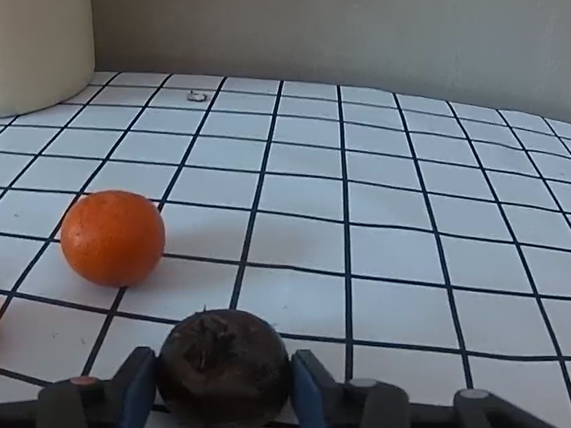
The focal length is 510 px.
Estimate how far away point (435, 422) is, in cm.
8.7
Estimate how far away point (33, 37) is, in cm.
33.1
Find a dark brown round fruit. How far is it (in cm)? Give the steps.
Location: (223, 367)
Edges: (222, 309), (224, 423)
Size in pixels = √((224 − 222)² + (423 − 309)²) = 114 px
Actual size ≈ 3.1 cm
Depth = focal length × actual size / size in pixels = 510 × 3.1 / 114 = 13.9 cm
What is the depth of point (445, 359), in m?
0.186
